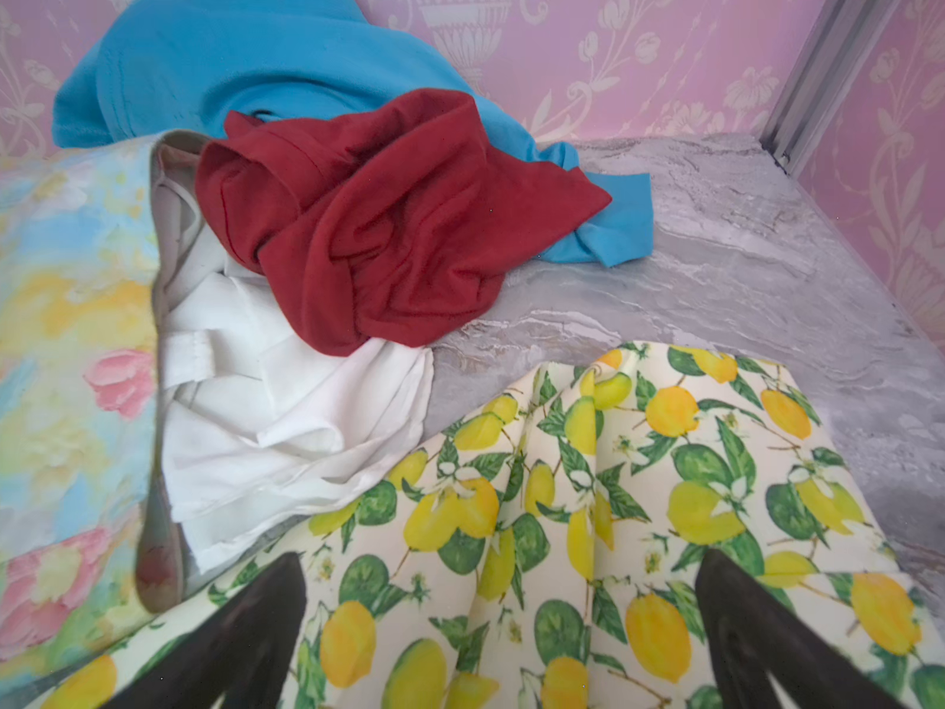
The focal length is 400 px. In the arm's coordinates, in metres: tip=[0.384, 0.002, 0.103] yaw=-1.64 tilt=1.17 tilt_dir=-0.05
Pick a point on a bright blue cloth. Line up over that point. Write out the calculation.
Bright blue cloth: at (188, 60)
Spot straight below the gripper: (497, 616)
Gap right in the picture ≈ -0.198 m
Gap up in the picture ≈ 0.278 m
Picture right, in the arm's axes = (cos(yaw), sin(yaw)) = (cos(-1.64), sin(-1.64)) = (-0.069, -0.998)
Picture up, in the arm's axes = (-sin(yaw), cos(yaw)) = (0.998, -0.069)
Move = gap right × picture right + gap up × picture up = -0.198 × (-0.069, -0.998) + 0.278 × (0.998, -0.069) = (0.291, 0.178) m
Goal = tip + move = (0.384, 0.002) + (0.291, 0.178) = (0.675, 0.180) m
Length of the move = √(0.291² + 0.178²) = 0.341 m
Lined up already (within 0.02 m)? 0.341 ≥ 0.02, so no
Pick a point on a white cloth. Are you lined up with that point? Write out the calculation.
White cloth: at (290, 426)
Spot straight below the gripper: (497, 616)
Gap right in the picture ≈ -0.095 m
Gap up in the picture ≈ 0.070 m
Picture right, in the arm's axes = (cos(yaw), sin(yaw)) = (cos(-1.64), sin(-1.64)) = (-0.069, -0.998)
Picture up, in the arm's axes = (-sin(yaw), cos(yaw)) = (0.998, -0.069)
Move = gap right × picture right + gap up × picture up = -0.095 × (-0.069, -0.998) + 0.070 × (0.998, -0.069) = (0.076, 0.090) m
Goal = tip + move = (0.384, 0.002) + (0.076, 0.090) = (0.460, 0.092) m
Length of the move = √(0.076² + 0.090²) = 0.118 m
Lined up (within 0.02 m)? 0.118 ≥ 0.02, so no
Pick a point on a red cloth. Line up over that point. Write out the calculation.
Red cloth: at (377, 210)
Spot straight below the gripper: (497, 616)
Gap right in the picture ≈ -0.063 m
Gap up in the picture ≈ 0.171 m
Picture right, in the arm's axes = (cos(yaw), sin(yaw)) = (cos(-1.64), sin(-1.64)) = (-0.069, -0.998)
Picture up, in the arm's axes = (-sin(yaw), cos(yaw)) = (0.998, -0.069)
Move = gap right × picture right + gap up × picture up = -0.063 × (-0.069, -0.998) + 0.171 × (0.998, -0.069) = (0.175, 0.051) m
Goal = tip + move = (0.384, 0.002) + (0.175, 0.051) = (0.559, 0.053) m
Length of the move = √(0.175² + 0.051²) = 0.182 m
Lined up already (within 0.02 m)? 0.182 ≥ 0.02, so no
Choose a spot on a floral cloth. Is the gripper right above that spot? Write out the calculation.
Floral cloth: at (42, 254)
Spot straight below the gripper: (497, 616)
Gap right in the picture ≈ -0.231 m
Gap up in the picture ≈ 0.143 m
Picture right, in the arm's axes = (cos(yaw), sin(yaw)) = (cos(-1.64), sin(-1.64)) = (-0.069, -0.998)
Picture up, in the arm's axes = (-sin(yaw), cos(yaw)) = (0.998, -0.069)
Move = gap right × picture right + gap up × picture up = -0.231 × (-0.069, -0.998) + 0.143 × (0.998, -0.069) = (0.159, 0.221) m
Goal = tip + move = (0.384, 0.002) + (0.159, 0.221) = (0.543, 0.223) m
Length of the move = √(0.159² + 0.221²) = 0.272 m
Lined up (within 0.02 m)? 0.272 ≥ 0.02, so no
